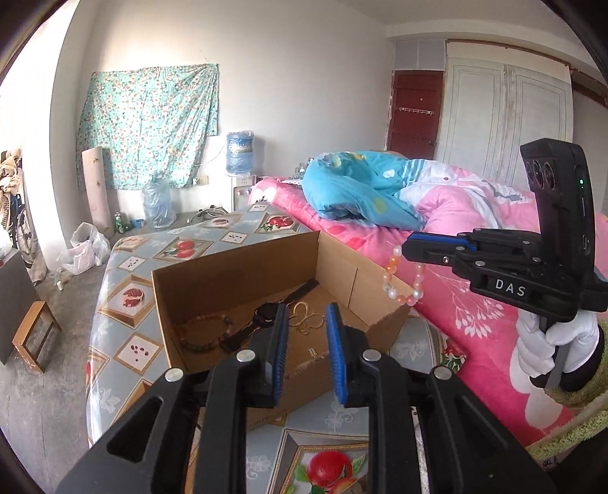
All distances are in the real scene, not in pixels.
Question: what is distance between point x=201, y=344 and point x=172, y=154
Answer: approximately 77.8 inches

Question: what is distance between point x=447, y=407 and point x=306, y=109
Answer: approximately 103.3 inches

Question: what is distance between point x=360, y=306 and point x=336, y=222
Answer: approximately 13.8 inches

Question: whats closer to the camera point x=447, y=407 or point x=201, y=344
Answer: point x=447, y=407

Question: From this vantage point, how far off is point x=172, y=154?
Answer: approximately 66.1 inches

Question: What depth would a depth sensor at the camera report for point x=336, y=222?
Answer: approximately 26.6 inches

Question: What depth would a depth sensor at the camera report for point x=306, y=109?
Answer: approximately 83.9 inches

